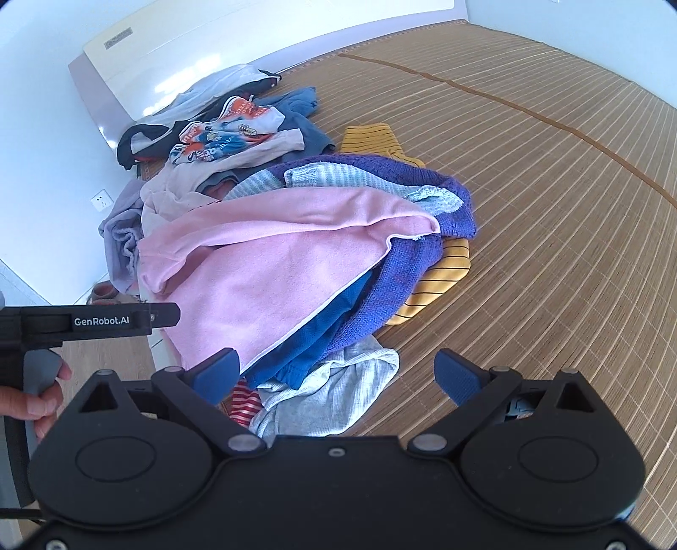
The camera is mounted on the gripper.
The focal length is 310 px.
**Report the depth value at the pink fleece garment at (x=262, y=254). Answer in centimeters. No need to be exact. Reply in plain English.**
In camera coordinates, the pink fleece garment at (x=262, y=254) has a depth of 32 cm.

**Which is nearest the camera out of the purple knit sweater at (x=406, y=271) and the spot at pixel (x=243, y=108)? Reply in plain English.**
In this photo, of the purple knit sweater at (x=406, y=271) and the spot at pixel (x=243, y=108), the one closer to the camera is the purple knit sweater at (x=406, y=271).

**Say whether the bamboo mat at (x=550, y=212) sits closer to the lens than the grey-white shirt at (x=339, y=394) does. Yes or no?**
no

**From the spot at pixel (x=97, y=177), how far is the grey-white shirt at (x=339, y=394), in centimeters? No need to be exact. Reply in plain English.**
The 3D distance between the spot at pixel (x=97, y=177) and the grey-white shirt at (x=339, y=394) comes to 129 cm.

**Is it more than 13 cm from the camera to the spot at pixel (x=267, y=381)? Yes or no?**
yes

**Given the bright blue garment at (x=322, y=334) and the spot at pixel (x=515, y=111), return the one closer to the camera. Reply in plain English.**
Weighing the bright blue garment at (x=322, y=334) against the spot at pixel (x=515, y=111) for camera distance, the nearer is the bright blue garment at (x=322, y=334).

